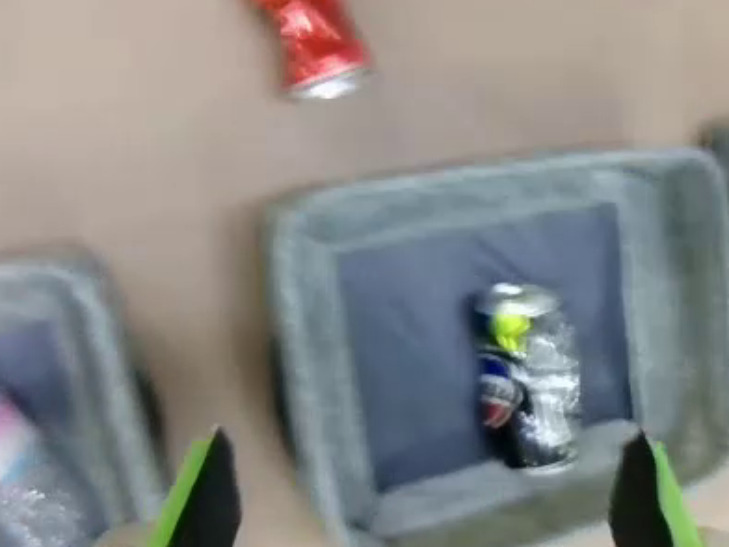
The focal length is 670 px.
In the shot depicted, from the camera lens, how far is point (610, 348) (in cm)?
47.2

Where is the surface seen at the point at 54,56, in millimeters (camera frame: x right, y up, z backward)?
(-181, 126, -353)

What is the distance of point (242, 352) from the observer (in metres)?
0.399

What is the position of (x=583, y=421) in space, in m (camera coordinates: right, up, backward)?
(0.160, -0.108, -0.470)

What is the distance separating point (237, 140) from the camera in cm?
39.1

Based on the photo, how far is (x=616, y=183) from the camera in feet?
1.503

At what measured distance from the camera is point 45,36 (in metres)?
0.350

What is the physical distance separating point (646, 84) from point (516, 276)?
0.635 feet

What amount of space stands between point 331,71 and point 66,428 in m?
0.254

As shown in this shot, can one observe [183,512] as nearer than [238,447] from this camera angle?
Yes

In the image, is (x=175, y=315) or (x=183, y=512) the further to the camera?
(x=175, y=315)

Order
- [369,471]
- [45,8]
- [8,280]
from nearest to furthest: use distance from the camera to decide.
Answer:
[8,280] < [45,8] < [369,471]

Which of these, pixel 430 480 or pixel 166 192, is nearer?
pixel 166 192

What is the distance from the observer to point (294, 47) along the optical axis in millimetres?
353

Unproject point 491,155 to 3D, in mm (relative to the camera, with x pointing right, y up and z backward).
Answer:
(85, 79, -443)

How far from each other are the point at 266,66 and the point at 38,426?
0.829 ft

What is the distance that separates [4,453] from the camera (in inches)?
12.19

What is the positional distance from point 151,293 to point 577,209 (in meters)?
0.289

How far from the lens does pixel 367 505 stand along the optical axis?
0.418 m

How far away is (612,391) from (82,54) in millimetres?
427

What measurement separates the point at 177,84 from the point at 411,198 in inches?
6.25

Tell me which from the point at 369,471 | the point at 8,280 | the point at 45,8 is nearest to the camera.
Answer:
the point at 8,280

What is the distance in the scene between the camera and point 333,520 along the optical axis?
1.125 ft
